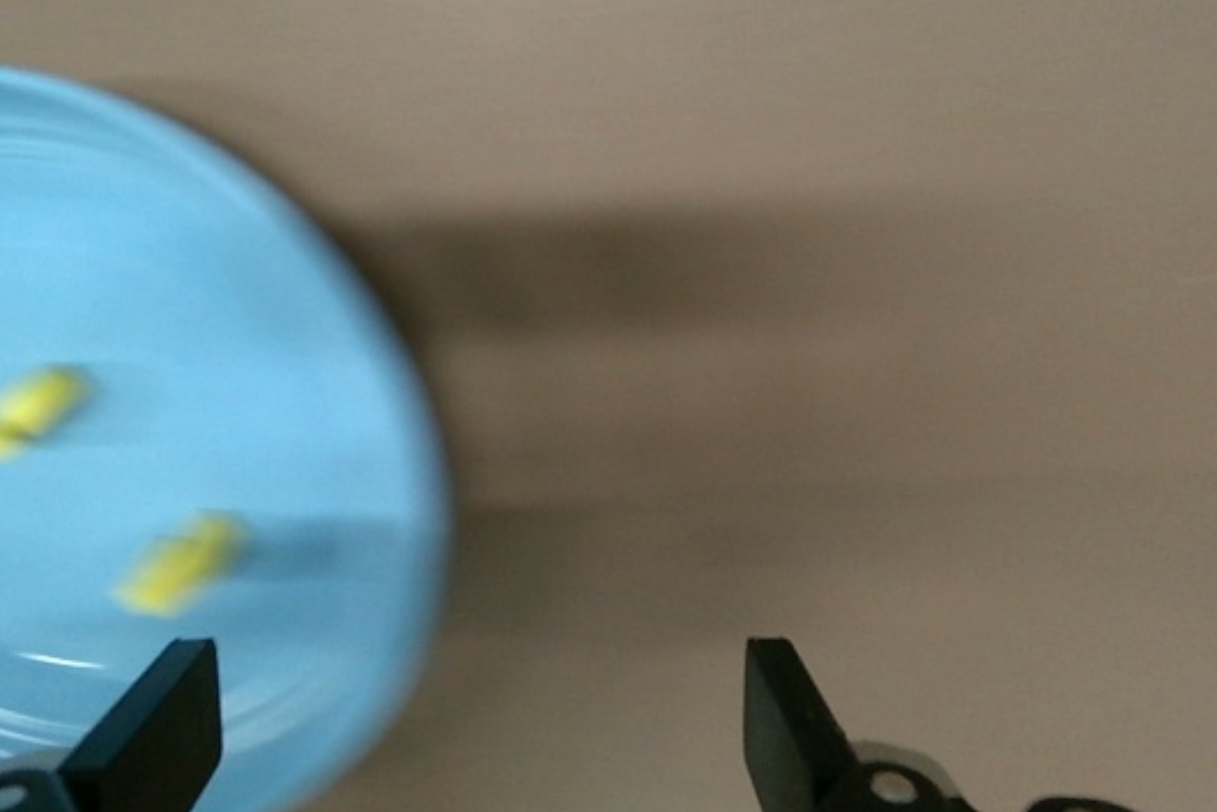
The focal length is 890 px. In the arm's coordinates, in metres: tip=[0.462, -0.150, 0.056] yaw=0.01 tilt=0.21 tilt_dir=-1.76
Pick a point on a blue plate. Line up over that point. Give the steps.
Blue plate: at (5, 224)
Going straight down, the gripper lands at: (509, 498)
Gap right in the image ≈ -0.113 m
Gap up in the image ≈ 0.071 m
Image right, in the arm's axes = (cos(yaw), sin(yaw)) = (cos(0.01), sin(0.01)) = (1.000, 0.010)
Image up, in the arm's axes = (-sin(yaw), cos(yaw)) = (-0.010, 1.000)
Move = gap right × image right + gap up × image up = -0.113 × (1.000, 0.010) + 0.071 × (-0.010, 1.000) = (-0.114, 0.070) m
New position = tip + move = (0.462, -0.150) + (-0.114, 0.070) = (0.348, -0.080) m
Length of the move = √((-0.114)² + 0.070²) = 0.134 m
Lined up before the move (within 0.02 m)? 0.134 ≥ 0.02, so no
